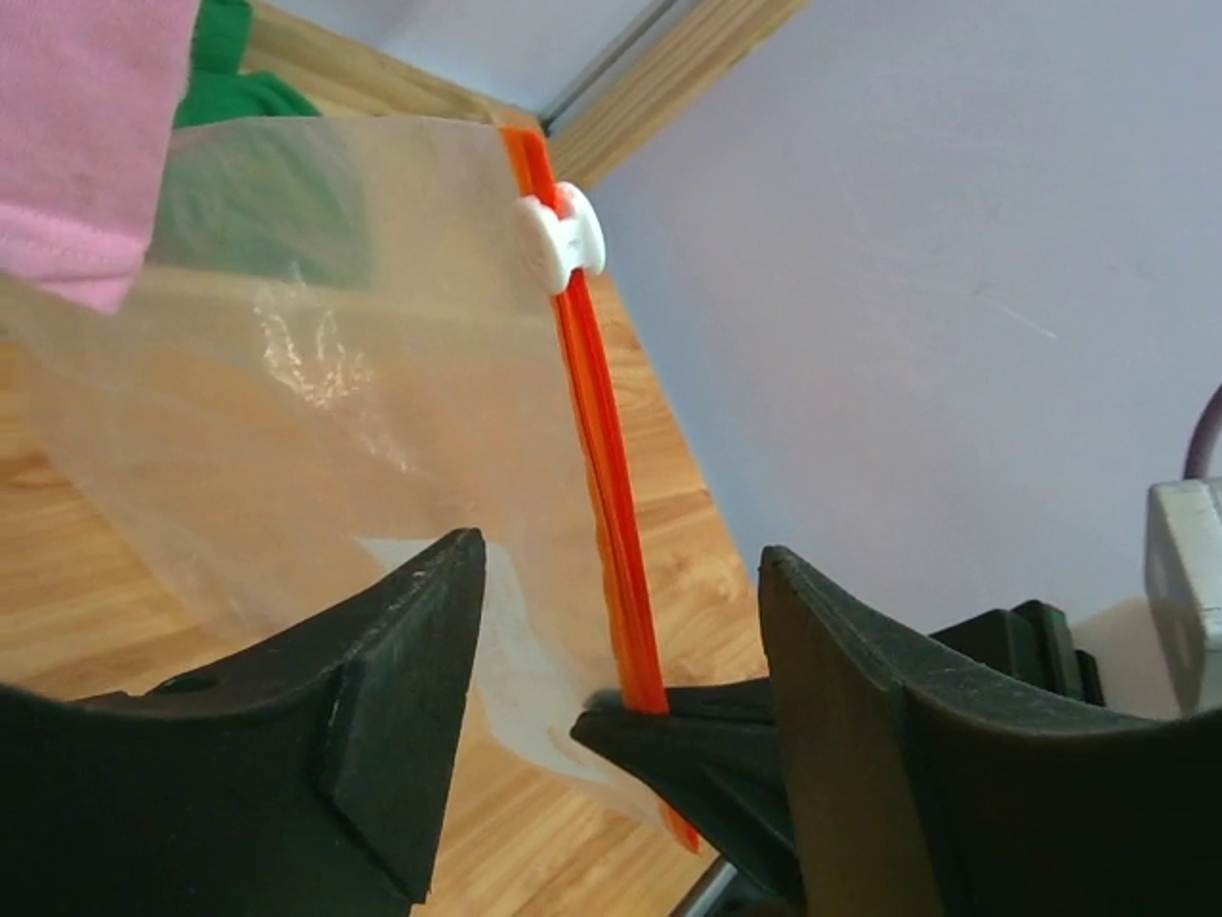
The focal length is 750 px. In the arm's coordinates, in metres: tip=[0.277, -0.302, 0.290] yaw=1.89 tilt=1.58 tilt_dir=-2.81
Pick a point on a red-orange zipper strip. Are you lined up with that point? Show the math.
Red-orange zipper strip: pixel (634, 644)
Going straight down, the gripper lands at: (133, 816)
Error right in the image ~ 0.038 m
Error up in the image ~ 0.006 m
Image right, in the arm's axes = (cos(yaw), sin(yaw)) = (cos(1.89), sin(1.89)) = (-0.314, 0.949)
Image up, in the arm's axes = (-sin(yaw), cos(yaw)) = (-0.949, -0.314)
Move = error right * image right + error up * image up = 0.038 * (-0.314, 0.949) + 0.006 * (-0.949, -0.314) = (-0.018, 0.034) m
Target = tip + move = (0.277, -0.302) + (-0.018, 0.034) = (0.259, -0.268) m
Distance to move = sqrt((-0.018)**2 + 0.034**2) = 0.038 m
Lined up (within 0.02 m)? 0.038 >= 0.02, so no
